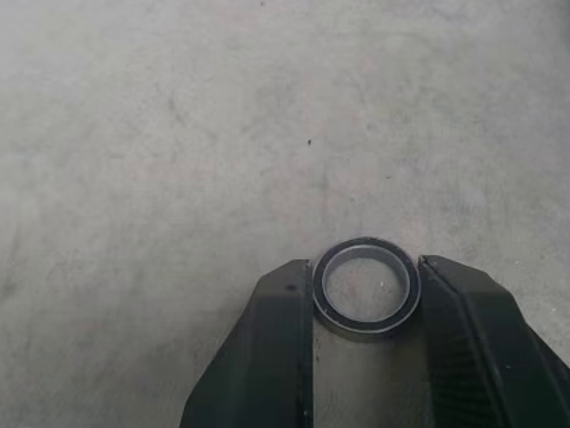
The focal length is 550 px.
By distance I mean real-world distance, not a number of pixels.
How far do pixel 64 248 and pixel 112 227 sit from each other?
1.1cm

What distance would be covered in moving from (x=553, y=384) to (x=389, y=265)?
0.044 meters

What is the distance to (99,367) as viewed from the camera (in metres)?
0.100

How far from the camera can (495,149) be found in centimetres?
12.0

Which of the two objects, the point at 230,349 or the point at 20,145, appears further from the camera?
the point at 20,145

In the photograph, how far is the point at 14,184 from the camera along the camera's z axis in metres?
0.130

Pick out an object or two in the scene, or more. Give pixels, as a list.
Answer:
- small dark ring (368, 289)

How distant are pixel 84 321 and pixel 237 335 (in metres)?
0.041

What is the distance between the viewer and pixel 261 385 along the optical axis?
6.8cm

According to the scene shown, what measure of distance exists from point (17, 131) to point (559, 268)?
0.130m

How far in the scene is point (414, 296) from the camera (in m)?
0.100

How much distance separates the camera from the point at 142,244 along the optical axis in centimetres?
11.6

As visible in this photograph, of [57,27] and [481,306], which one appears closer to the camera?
[481,306]

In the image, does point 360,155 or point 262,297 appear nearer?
point 262,297

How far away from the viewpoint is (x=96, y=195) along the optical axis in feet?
0.412

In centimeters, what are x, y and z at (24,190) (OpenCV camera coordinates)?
(-6.0, -0.6, 12.9)

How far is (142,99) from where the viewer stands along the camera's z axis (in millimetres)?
144

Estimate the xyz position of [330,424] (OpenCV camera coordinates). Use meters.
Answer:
(0.008, 0.034, 0.088)
